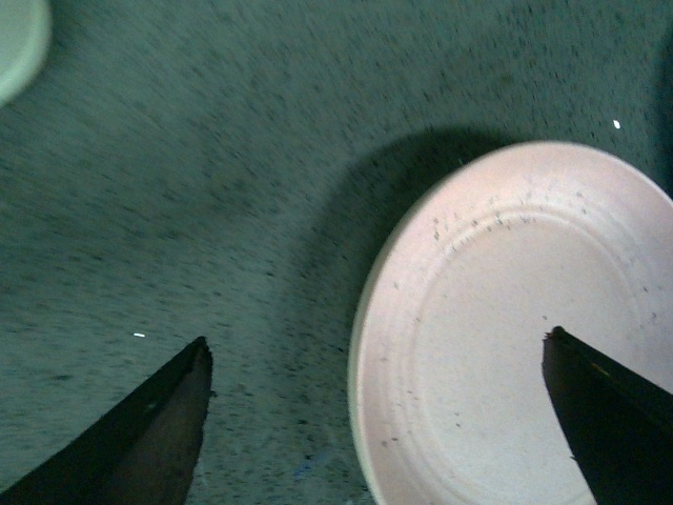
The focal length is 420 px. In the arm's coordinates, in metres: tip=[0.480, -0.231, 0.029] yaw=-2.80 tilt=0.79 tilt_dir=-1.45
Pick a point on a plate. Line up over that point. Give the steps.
Plate: pixel (548, 236)
Where the gripper would land: (302, 353)
Gap right in the picture ≈ 0.132 m
Gap up in the picture ≈ 0.067 m
Picture right, in the arm's axes = (cos(yaw), sin(yaw)) = (cos(-2.80), sin(-2.80)) = (-0.942, -0.335)
Picture up, in the arm's axes = (-sin(yaw), cos(yaw)) = (0.335, -0.942)
Move = gap right × picture right + gap up × picture up = 0.132 × (-0.942, -0.335) + 0.067 × (0.335, -0.942) = (-0.102, -0.107) m
Target = tip + move = (0.480, -0.231) + (-0.102, -0.107) = (0.378, -0.338) m
Length of the move = √((-0.102)² + (-0.107)²) = 0.148 m
Already lined up (within 0.02 m)? 0.148 ≥ 0.02, so no
